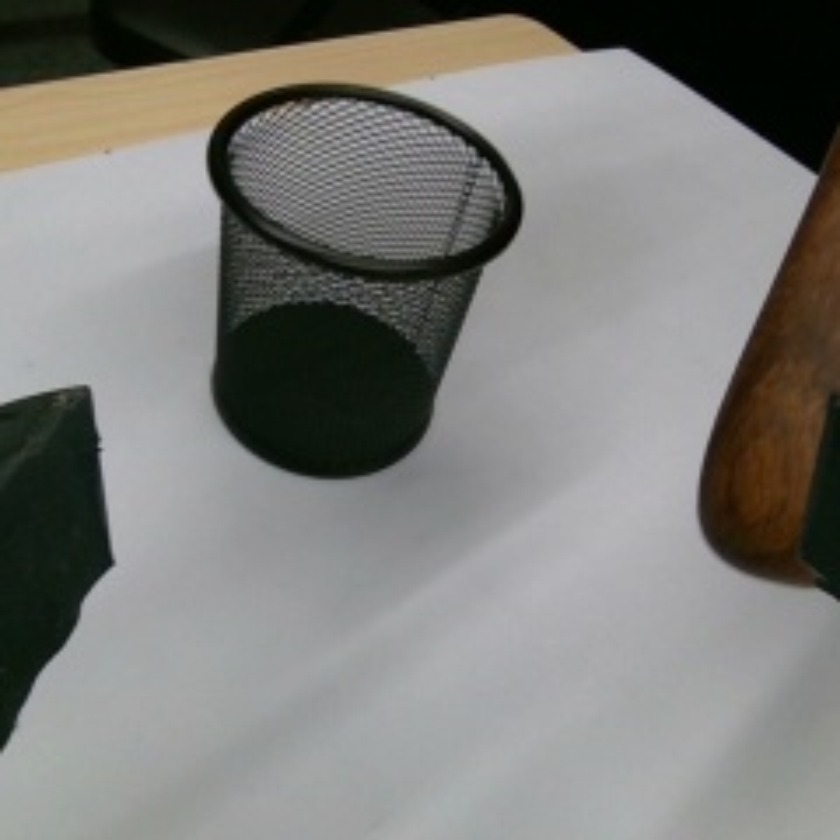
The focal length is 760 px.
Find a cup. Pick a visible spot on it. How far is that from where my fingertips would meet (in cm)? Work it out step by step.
Where the fingertips would meet: pixel (473, 433), depth ≈ 11.2 cm
Cup: pixel (372, 204), depth ≈ 27.0 cm
Forward = object depth - fingertip depth = 27.0 - 11.2 = 15.8 cm
Right of the fingertips ≈ -2.2 cm
Down from the fingertips ≈ -7.9 cm
Straight-line distance = √(forward² + right² + down²) = √(15.8² + (-2.2)² + (-7.9)²) = 17.8 cm
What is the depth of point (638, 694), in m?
0.24
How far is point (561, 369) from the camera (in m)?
0.33
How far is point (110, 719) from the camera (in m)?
0.20
